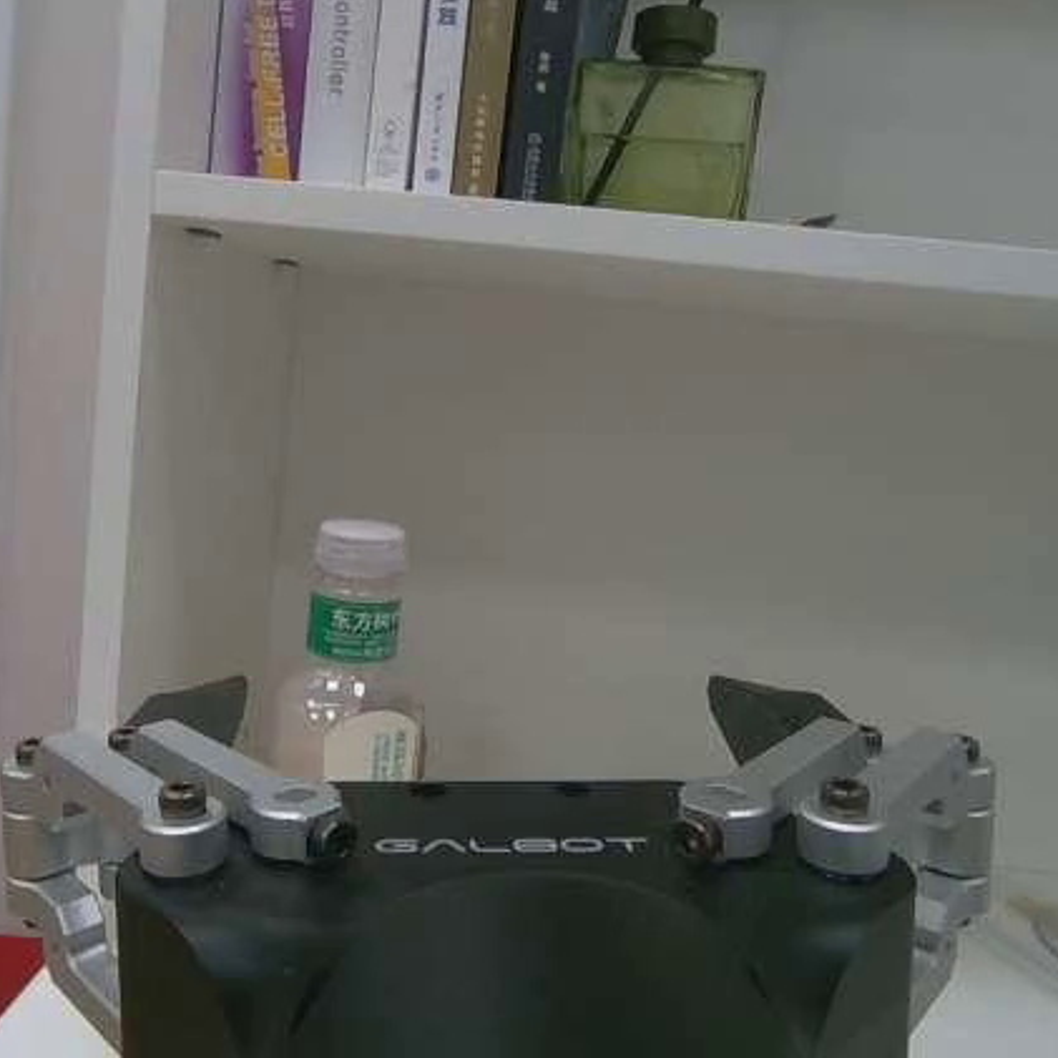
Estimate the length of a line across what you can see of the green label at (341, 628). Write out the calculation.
True size: about 3.8 cm
Edges: (310, 626), (398, 634)
Apparent size = sqrt((398 - 310)^2 + (634 - 626)^2) = 88 px
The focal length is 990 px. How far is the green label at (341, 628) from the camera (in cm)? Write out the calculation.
Distance = focal length * true size / apparent size = 990 * 3.8 / 88 = 42.8 cm
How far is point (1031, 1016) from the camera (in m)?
0.465
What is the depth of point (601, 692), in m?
0.639
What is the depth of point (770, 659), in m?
0.622
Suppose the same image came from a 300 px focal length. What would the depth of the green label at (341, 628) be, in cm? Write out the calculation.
Distance = focal length * true size / apparent size = 300 * 3.8 / 88 = 13.0 cm
